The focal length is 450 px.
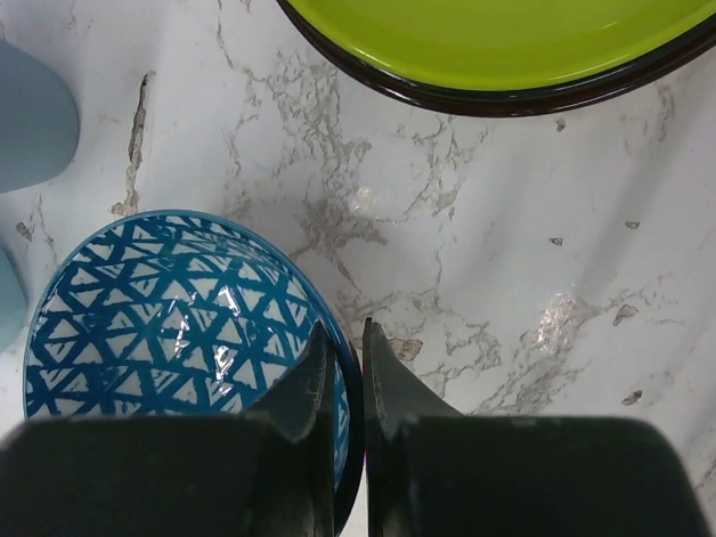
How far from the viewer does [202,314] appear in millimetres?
170

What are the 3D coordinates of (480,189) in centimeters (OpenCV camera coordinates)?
(4.2, -2.7, 15.3)

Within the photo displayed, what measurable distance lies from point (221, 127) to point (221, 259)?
5.5cm

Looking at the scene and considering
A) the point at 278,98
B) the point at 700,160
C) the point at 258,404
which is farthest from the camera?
the point at 278,98

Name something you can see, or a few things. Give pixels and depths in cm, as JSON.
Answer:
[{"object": "lime green plate", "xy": [496, 38], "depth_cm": 11.7}, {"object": "black plate", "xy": [473, 103], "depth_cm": 11.8}, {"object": "blue patterned bowl", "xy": [167, 315], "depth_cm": 16.8}]

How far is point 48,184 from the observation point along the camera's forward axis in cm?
20.3

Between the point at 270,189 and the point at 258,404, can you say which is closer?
the point at 258,404

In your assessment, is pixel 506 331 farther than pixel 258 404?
Yes

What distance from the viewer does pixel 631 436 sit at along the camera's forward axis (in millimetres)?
33

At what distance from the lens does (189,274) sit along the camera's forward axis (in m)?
0.163

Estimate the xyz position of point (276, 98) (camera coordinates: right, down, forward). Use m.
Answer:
(-0.031, -0.064, 0.167)

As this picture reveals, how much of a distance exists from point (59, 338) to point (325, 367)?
0.335 ft

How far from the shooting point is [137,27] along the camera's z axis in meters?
0.177

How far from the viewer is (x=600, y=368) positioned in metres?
0.151

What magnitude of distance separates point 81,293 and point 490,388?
148 millimetres

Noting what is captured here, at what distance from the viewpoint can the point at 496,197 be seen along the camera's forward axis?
0.497 feet

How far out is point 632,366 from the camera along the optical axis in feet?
0.488

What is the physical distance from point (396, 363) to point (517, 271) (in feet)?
0.225
